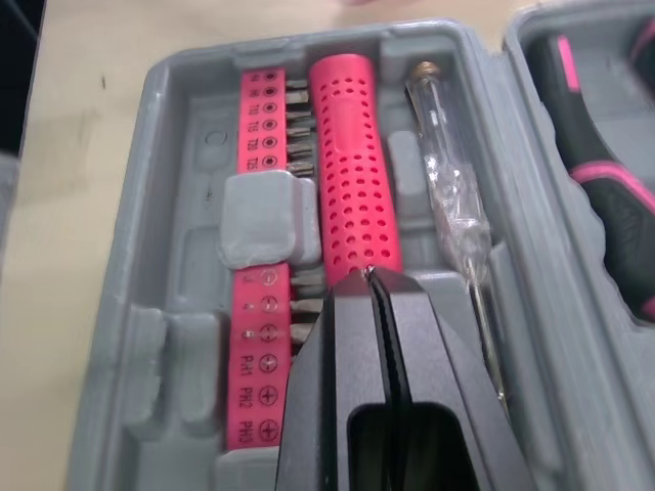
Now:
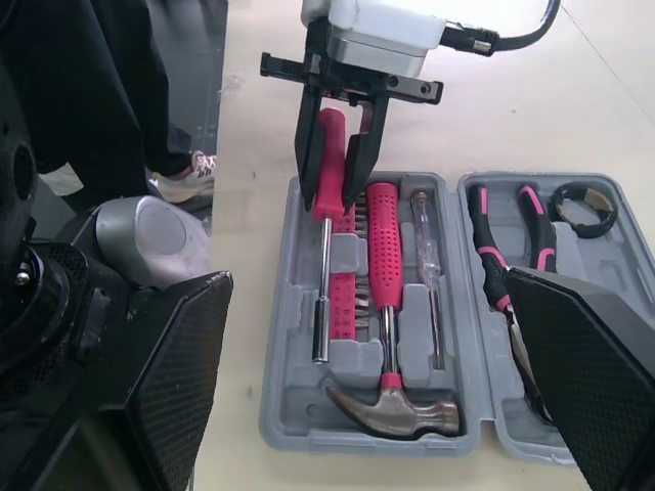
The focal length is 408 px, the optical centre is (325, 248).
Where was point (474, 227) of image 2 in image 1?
[555, 124]
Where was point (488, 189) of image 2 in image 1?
[570, 42]
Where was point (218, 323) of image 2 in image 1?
on the gripper
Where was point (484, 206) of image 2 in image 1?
[571, 75]
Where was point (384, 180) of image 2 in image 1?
[342, 48]
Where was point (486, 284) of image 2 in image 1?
[611, 258]
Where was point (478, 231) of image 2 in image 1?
[565, 133]
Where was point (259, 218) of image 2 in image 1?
[104, 163]
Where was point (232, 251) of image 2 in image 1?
[45, 237]
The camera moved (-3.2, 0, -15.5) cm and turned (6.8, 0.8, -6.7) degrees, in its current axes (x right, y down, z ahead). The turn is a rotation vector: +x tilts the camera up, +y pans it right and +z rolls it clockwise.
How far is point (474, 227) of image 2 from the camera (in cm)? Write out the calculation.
Match in image 1: (555, 124)
Lens distortion: small
Without the rotation = (555, 124) rotated by (-6.8, -0.8, 6.7) degrees = (552, 202)
Disparity in x = 552 - 474 = 78 px
Pixels from centre = 552 - 325 = 227 px
Depth = (focal length × move right - pixels from centre × move ahead) / disparity = (408 × (-3.2) - 227 × (-15.5)) / 78 = (-1305.6 - (-3518.5)) / 78 = 2212.9 / 78 = 28.4 cm
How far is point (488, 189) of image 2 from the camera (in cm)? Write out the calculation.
Match in image 1: (570, 42)
Lens distortion: small
Without the rotation = (570, 42) rotated by (-6.8, -0.8, 6.7) degrees = (570, 128)
Disparity in x = 570 - 488 = 82 px
Pixels from centre = 570 - 325 = 245 px
Depth = (focal length × move right - pixels from centre × move ahead) / disparity = (408 × (-3.2) - 245 × (-15.5)) / 82 = (-1305.6 - (-3797.5)) / 82 = 2491.9 / 82 = 30.4 cm
